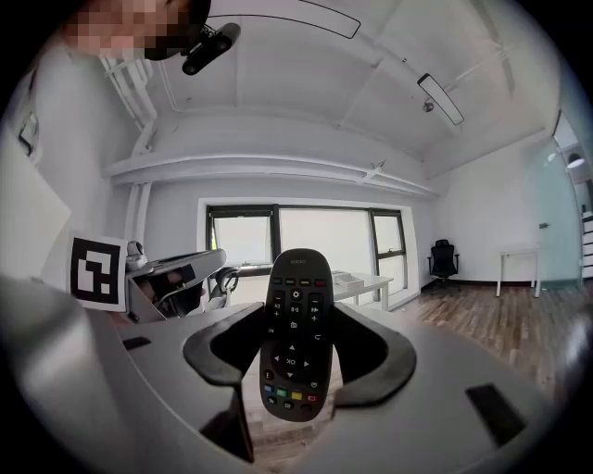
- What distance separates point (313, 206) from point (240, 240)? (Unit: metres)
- About 1.17 metres
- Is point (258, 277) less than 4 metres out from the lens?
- Yes
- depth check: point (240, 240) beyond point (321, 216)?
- No
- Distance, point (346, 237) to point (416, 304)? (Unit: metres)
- About 1.77 metres
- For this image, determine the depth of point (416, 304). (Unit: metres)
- About 1.88 metres
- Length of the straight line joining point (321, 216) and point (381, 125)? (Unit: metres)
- About 2.12 metres
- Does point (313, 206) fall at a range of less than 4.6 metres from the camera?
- Yes
